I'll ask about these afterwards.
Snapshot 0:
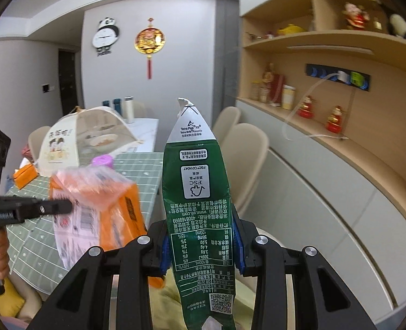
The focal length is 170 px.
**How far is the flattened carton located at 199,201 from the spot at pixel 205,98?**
My estimate is 88.0 inches.

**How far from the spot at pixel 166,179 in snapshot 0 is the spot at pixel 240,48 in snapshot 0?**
I'd say 57.5 inches.

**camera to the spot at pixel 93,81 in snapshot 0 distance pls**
Somewhere near 65.7 inches.

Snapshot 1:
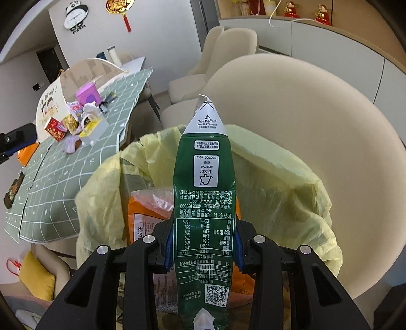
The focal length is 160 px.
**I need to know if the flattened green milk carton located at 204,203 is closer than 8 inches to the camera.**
Yes

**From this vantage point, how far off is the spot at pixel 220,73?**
Looks like 7.9 inches.

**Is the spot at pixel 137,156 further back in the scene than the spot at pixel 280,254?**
Yes

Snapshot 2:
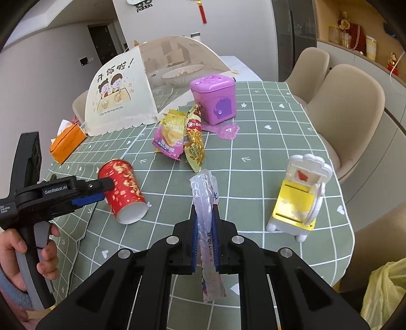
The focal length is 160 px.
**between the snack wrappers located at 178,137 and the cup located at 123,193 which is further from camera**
The snack wrappers are further away.

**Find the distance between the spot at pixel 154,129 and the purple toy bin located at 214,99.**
Close to 7.0 inches.

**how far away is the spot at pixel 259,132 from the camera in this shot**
The camera is 11.4 inches from the spot at pixel 259,132.

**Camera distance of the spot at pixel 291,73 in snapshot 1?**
About 5.0 inches.

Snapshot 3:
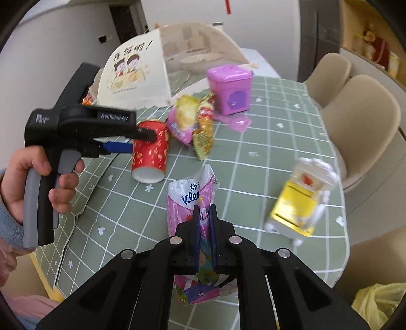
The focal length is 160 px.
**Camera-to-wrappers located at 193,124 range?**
That's 11.2 inches.

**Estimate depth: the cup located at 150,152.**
Approximately 8.4 inches.

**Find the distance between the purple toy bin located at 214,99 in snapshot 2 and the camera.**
About 11.0 inches.

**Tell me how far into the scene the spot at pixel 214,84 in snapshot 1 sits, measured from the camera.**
It's 8.4 inches away.

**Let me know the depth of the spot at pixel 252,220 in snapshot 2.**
It's about 7.3 inches away.

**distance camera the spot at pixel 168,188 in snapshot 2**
Estimated at 9.7 inches.

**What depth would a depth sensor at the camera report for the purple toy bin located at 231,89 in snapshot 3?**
Somewhere near 10.4 inches.

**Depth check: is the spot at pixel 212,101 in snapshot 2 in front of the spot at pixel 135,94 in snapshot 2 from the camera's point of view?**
Yes

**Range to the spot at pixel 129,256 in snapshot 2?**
That's 2.4 inches.

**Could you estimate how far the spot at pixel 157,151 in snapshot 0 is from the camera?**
About 94.0 inches.

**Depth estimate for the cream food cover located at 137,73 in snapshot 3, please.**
Maybe 15.3 inches.

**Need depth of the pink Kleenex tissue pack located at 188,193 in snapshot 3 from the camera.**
Somewhere near 5.1 inches.

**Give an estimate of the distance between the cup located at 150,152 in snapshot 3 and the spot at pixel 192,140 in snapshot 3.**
My estimate is 3.8 inches.

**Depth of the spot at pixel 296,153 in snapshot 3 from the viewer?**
Its depth is about 9.2 inches.

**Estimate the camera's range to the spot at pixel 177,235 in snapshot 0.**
About 3.3 inches from the camera.

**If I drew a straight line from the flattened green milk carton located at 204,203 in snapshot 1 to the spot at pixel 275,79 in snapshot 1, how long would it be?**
My estimate is 6.2 inches.

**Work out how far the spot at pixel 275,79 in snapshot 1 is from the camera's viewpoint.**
5.6 inches.

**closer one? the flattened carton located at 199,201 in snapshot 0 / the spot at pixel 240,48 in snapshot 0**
That would be the flattened carton located at 199,201 in snapshot 0.

